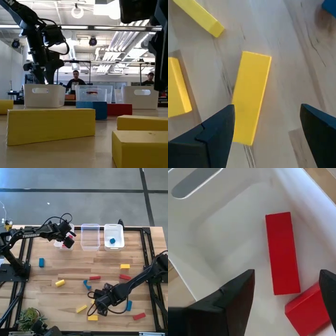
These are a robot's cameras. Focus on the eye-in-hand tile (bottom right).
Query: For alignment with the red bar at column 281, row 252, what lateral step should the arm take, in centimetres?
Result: I'd say 0.3 cm left.
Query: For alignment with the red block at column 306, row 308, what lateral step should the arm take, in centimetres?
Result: I'd say 2.0 cm right.
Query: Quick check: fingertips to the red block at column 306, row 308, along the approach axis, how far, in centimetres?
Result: About 3.1 cm, forward only.
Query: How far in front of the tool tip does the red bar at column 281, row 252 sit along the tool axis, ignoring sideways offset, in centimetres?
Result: About 6.8 cm, forward only.
